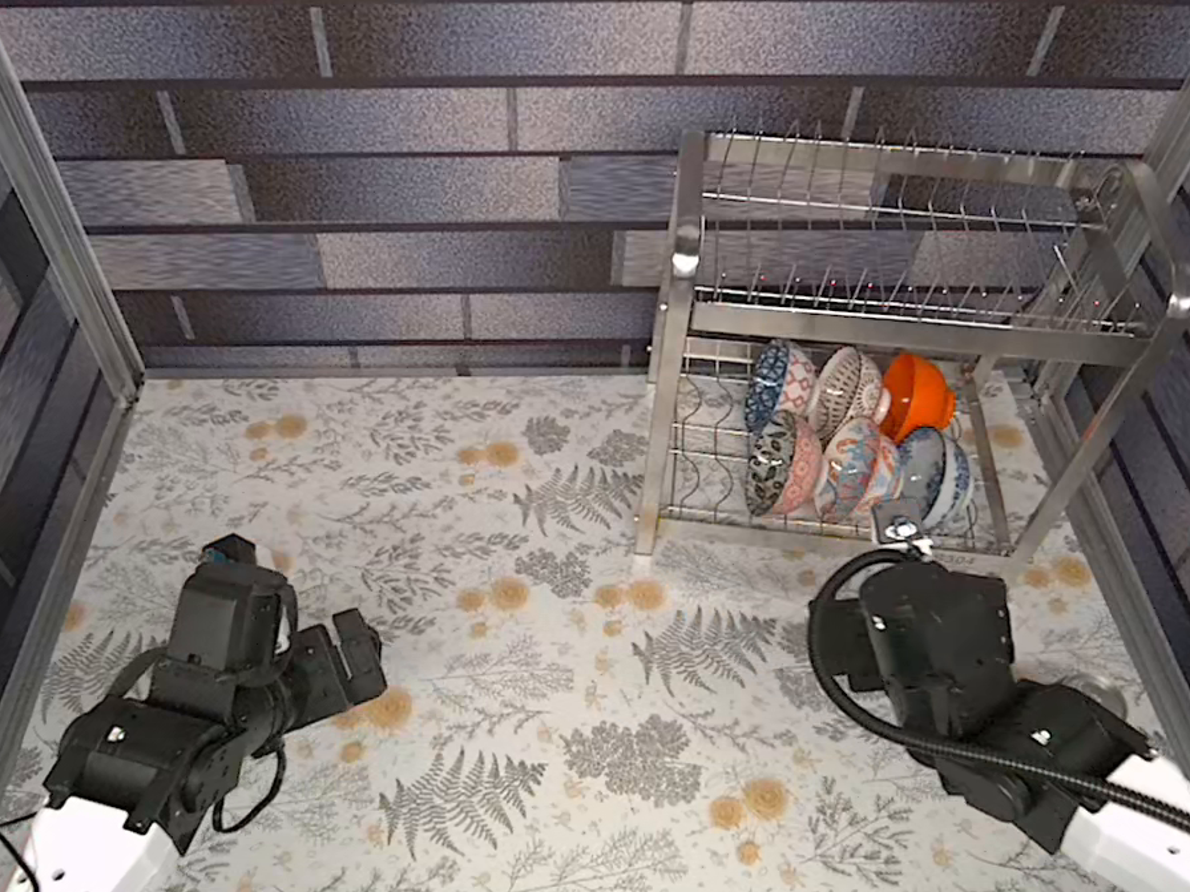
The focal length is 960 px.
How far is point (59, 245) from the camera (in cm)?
108.7
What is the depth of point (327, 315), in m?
1.208
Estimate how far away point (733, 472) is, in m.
1.095
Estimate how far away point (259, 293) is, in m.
1.181
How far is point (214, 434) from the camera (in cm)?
118.0
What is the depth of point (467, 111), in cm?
100.5
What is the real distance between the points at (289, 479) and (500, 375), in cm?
29.7
